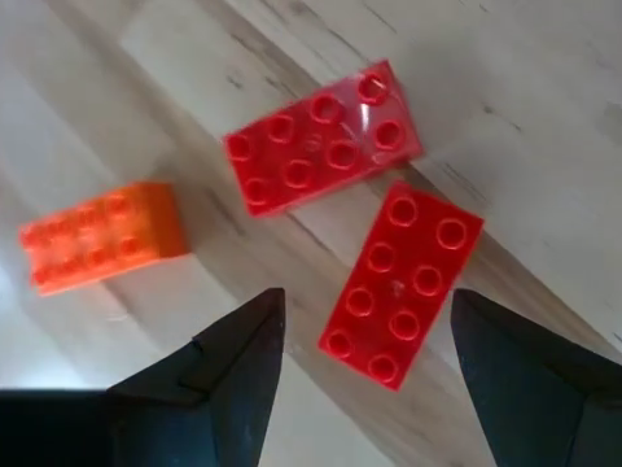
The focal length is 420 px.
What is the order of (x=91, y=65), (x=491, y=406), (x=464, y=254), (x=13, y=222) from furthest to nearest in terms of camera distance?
(x=13, y=222)
(x=91, y=65)
(x=464, y=254)
(x=491, y=406)

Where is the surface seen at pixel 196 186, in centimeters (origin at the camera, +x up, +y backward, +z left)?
(2.0, -18.1, 4.8)

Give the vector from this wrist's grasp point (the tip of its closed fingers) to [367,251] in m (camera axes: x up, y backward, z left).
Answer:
(0.014, -0.026, -0.001)

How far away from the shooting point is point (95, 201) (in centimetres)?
17.1

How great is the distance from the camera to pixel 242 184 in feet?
0.486

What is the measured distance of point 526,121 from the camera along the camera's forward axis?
138 mm

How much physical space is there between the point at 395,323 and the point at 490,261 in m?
0.042

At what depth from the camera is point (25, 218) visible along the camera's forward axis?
21.4cm

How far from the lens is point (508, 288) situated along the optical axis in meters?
0.143

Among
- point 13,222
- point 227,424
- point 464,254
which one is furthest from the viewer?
point 13,222

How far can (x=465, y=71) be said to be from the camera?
14.3 centimetres

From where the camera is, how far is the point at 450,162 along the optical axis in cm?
14.7

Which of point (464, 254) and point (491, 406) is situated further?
point (464, 254)

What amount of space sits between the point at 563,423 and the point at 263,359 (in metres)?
0.053

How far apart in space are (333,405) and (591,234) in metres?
0.114

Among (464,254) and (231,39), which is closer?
(464,254)

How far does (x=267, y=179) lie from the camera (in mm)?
147

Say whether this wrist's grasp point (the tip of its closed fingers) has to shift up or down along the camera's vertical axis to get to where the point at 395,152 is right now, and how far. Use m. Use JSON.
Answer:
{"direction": "up", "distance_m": 0.046}

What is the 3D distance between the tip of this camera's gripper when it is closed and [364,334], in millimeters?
32

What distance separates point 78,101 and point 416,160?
6.16 inches

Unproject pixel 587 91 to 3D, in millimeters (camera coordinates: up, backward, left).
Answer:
(47, -132, -91)

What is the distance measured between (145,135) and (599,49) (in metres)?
0.176

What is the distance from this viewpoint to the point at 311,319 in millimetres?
168

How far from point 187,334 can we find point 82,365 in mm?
63

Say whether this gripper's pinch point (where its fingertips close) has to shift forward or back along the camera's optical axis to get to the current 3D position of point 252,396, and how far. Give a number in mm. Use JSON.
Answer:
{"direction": "back", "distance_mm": 32}

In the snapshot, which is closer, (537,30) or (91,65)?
(537,30)

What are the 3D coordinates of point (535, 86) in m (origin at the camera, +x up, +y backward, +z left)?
(0.050, -0.136, -0.076)
